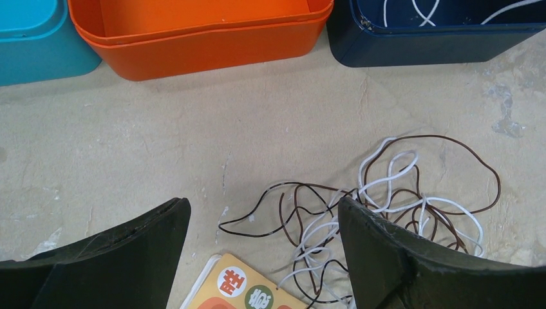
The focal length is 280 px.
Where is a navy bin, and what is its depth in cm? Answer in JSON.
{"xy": [368, 44], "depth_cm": 22.3}
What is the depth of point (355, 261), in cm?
11.5
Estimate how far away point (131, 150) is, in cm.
22.4
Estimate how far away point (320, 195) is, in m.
0.239
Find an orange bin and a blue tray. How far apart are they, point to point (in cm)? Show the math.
Orange bin: pixel (158, 38), depth ~ 18.7 cm
Blue tray: pixel (46, 53), depth ~ 19.2 cm
Gap across the image ~ 8.1 cm
Depth gap = 19.2 - 18.7 = 0.5 cm
Straight-line distance = sqrt(gap across the image**2 + depth gap**2) = sqrt(8.1**2 + 0.5**2) = 8.1 cm
